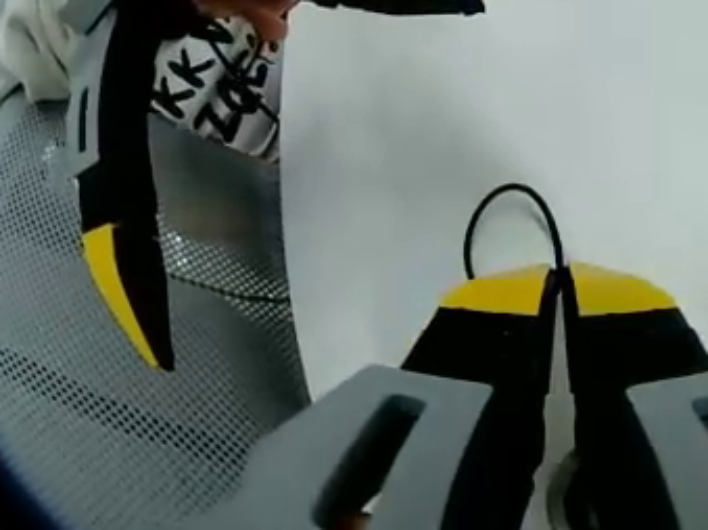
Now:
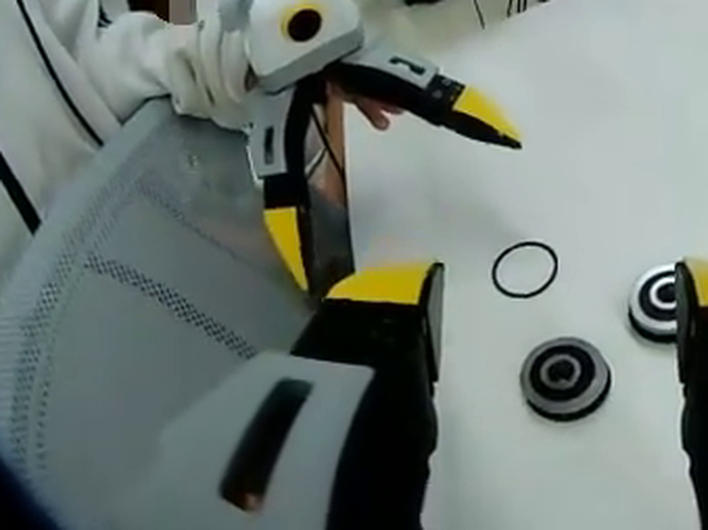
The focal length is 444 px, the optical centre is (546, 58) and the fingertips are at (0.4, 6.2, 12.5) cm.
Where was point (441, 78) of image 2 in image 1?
out of view
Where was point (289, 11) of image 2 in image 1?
out of view
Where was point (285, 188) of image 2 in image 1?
[103, 190]
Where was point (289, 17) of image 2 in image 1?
out of view
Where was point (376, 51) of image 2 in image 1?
out of view
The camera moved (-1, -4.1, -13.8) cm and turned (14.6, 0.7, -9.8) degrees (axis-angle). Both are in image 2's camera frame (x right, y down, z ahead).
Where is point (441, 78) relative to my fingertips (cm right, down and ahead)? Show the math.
Same point in image 1: out of view, so can't triangulate
Estimated depth ≈ 27.7 cm
Right of the camera ≈ -6.7 cm
Down from the camera ≈ 1.2 cm
Offset = (right, down, depth) - fingertips = (-6.7, 1.2, 27.7) - (0.4, 6.2, 12.5) = (-7.1, -5.0, 15.2) cm
Would closing now pinch that exact spot? no
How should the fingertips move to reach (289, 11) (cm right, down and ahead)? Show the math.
Same point in image 1: out of view, so can't triangulate
Estimated depth ≈ 21.7 cm
Right of the camera ≈ -14.3 cm
Down from the camera ≈ -2.6 cm
Offset = (right, down, depth) - fingertips = (-14.3, -2.6, 21.7) - (0.4, 6.2, 12.5) = (-14.7, -8.8, 9.2) cm
Would closing now pinch that exact spot? no
